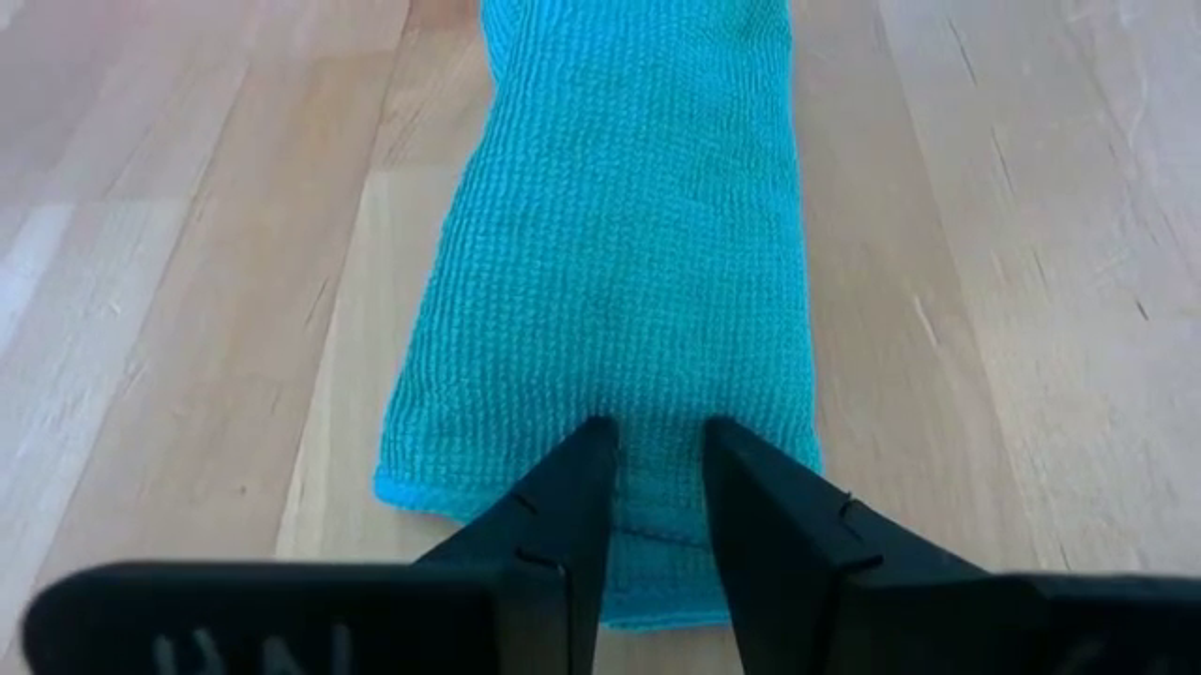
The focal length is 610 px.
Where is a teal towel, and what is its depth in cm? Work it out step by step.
Position in the image: (614, 308)
Edges: (421, 314), (805, 314)
Size in pixels = 805 - 421 = 384 px
Real size ≈ 7.8 cm
Depth = focal length * real size / size in pixels = 610 * 7.8 / 384 = 12.4 cm
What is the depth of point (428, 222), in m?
0.153
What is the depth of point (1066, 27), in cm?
16.5
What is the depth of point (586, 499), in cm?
7.2
